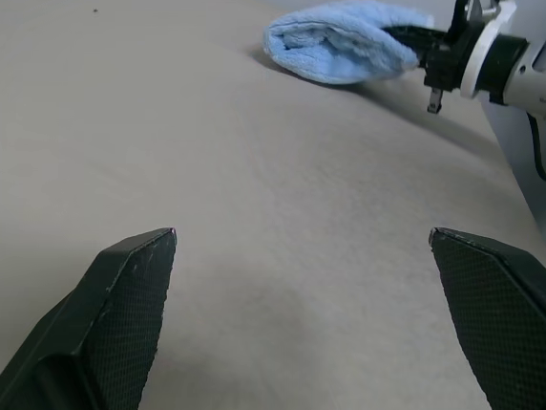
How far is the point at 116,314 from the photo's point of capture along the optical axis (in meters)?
0.066

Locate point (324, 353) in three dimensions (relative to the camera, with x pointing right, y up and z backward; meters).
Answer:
(0.022, -0.064, -0.161)

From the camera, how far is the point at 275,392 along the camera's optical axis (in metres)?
0.142

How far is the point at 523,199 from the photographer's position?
337mm

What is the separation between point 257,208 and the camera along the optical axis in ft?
0.723

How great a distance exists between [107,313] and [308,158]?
230mm

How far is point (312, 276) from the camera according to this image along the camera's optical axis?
19.2cm

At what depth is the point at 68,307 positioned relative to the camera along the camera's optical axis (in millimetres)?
62

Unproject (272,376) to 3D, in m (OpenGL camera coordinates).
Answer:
(0.000, -0.067, -0.146)

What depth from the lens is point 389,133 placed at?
35.9 cm

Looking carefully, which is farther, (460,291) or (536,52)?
(536,52)

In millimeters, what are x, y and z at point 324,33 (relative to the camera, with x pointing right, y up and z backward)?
(50, 169, -372)

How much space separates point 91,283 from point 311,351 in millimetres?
116

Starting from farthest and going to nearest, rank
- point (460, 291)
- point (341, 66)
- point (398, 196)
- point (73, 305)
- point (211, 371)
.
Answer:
point (341, 66), point (398, 196), point (211, 371), point (460, 291), point (73, 305)

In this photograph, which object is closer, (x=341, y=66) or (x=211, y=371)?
(x=211, y=371)

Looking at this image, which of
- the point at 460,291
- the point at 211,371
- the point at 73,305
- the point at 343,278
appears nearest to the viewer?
the point at 73,305

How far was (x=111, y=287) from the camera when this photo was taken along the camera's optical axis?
0.065 meters

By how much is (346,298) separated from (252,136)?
0.146 m

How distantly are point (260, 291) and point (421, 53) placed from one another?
11.61 inches

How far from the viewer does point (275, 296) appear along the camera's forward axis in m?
0.176

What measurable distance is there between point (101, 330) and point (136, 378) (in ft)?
0.065

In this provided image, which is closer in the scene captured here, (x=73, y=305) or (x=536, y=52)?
(x=73, y=305)

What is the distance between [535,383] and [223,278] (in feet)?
0.429
